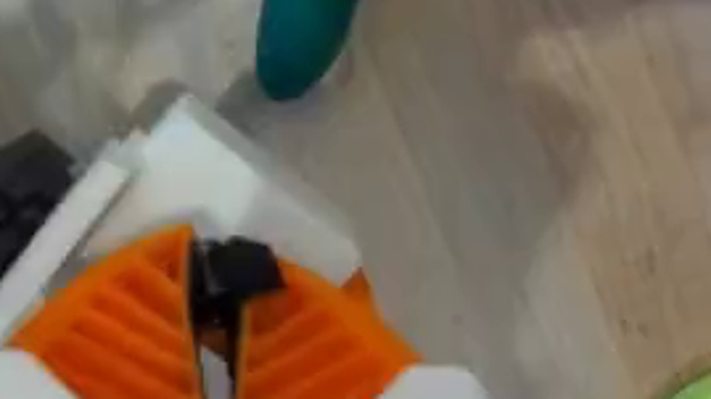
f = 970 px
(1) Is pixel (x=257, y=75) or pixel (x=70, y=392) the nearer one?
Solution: Pixel (x=70, y=392)
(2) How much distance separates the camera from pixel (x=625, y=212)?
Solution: Approximately 15.0 inches
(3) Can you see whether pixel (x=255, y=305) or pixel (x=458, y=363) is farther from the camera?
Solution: Pixel (x=458, y=363)
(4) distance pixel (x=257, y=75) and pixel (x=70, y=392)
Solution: Approximately 8.9 inches
